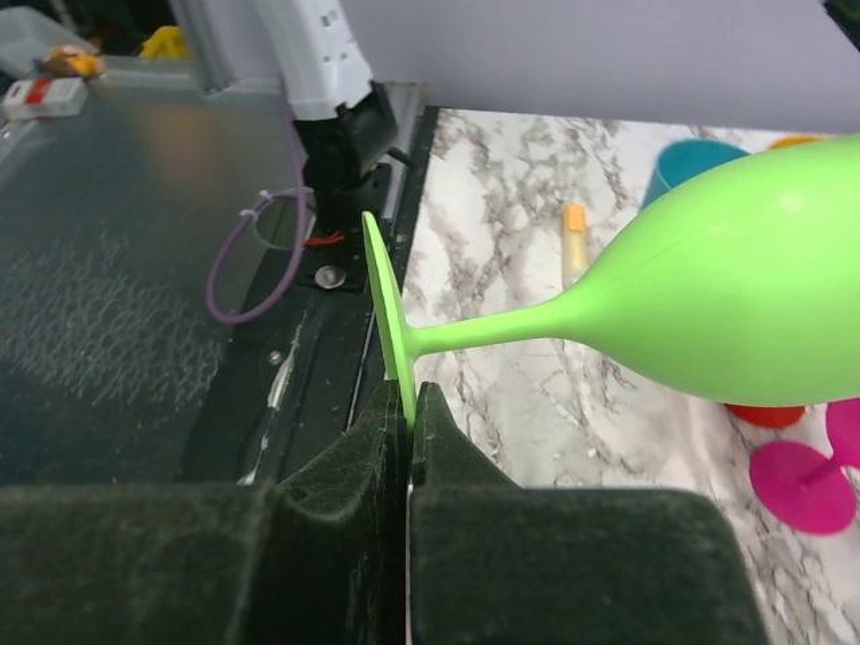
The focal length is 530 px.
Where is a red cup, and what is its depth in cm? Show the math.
Pixel: (766, 417)
Endpoints: (735, 416), (799, 419)
Span in the image = sqrt((799 - 735)**2 + (419 - 416)**2) = 64 px
Physical span ~ 5.3 cm
Distance from the camera = focal length * physical span / span in the image = 530 * 5.3 / 64 = 43.9 cm
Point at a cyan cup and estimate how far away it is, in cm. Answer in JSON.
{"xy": [681, 160], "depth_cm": 40.1}
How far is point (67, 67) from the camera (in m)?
0.741
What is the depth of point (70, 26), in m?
2.143
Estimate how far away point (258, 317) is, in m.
0.500
